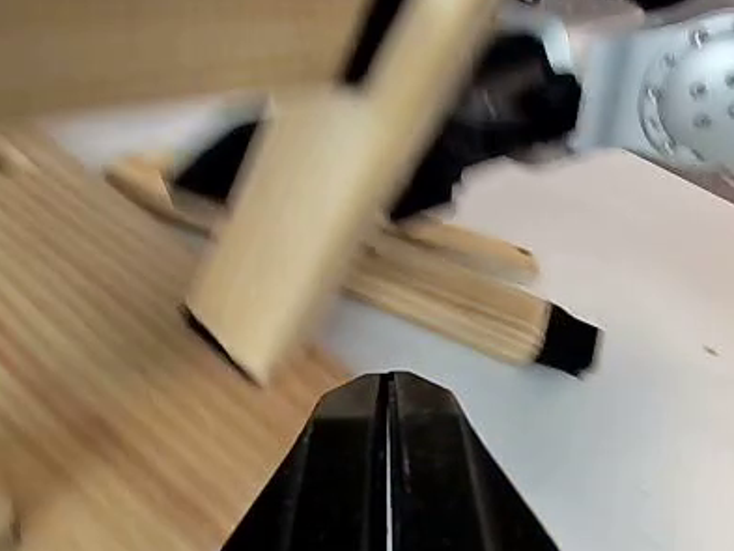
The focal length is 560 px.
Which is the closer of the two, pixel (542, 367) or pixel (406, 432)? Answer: pixel (406, 432)
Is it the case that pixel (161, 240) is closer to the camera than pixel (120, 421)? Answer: no
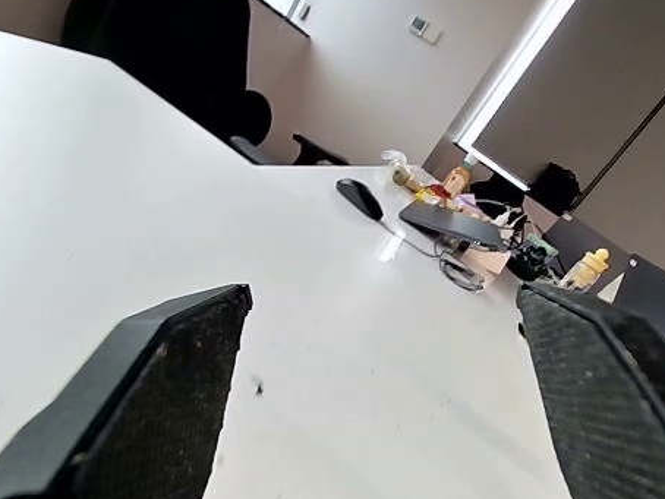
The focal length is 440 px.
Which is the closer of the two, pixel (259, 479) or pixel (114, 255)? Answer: pixel (259, 479)
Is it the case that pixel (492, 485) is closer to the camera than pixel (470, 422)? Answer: yes
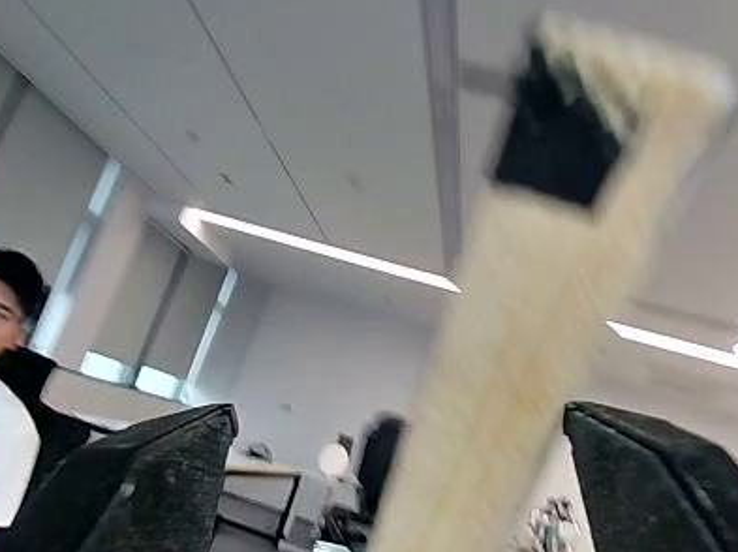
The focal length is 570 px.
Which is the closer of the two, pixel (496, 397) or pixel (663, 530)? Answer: pixel (663, 530)
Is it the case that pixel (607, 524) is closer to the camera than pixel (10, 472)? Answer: yes
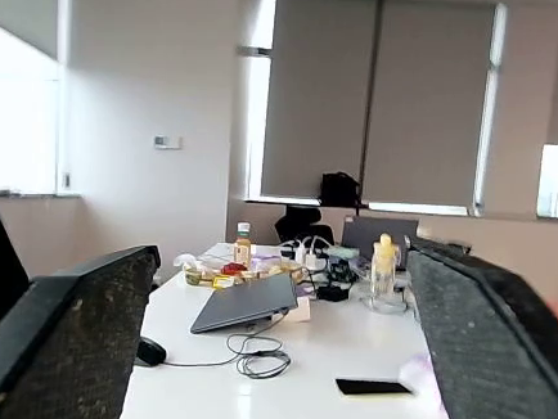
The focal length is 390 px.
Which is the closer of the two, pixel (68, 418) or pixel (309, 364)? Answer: pixel (68, 418)
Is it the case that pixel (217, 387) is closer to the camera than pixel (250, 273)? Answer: yes
